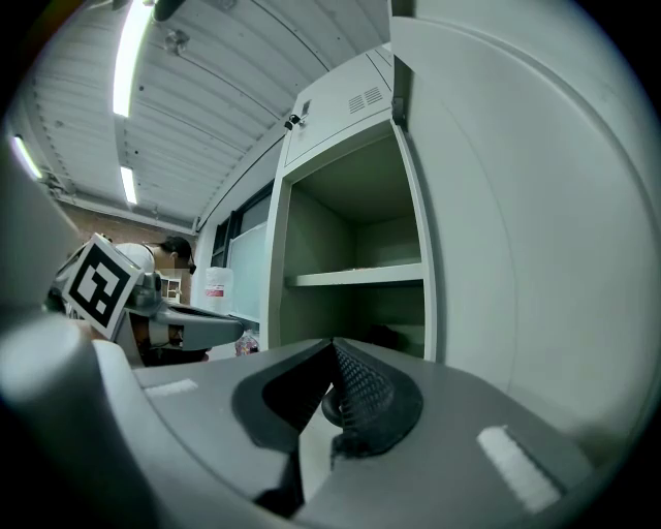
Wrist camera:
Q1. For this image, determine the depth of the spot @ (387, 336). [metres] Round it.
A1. 0.47 m

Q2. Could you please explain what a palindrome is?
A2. A palindrome is a word or phrase that reads the same forwards and backwards, such as "level".

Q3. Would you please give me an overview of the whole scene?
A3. A gripper with dark, textured fingertips points toward an open, pale locker-style cabinet with a shelf inside. A large pale panel fills the right side, and a black-and-white square marker is visible on the left. Overhead are a ribbed white ceiling and bright strip lights.

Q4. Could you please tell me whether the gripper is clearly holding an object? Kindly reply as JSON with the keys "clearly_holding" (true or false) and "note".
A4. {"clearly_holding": false, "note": "No object is clearly held; the dark, textured fingertips are close together."}

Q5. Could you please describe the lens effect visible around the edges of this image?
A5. The image has a wide-angle, fisheye look, with curved distortion and dark corners.

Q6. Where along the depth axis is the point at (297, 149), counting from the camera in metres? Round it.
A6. 0.29 m

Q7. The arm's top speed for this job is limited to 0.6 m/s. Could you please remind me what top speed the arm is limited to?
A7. 0.6 m/s

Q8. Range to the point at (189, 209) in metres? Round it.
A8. 2.82 m

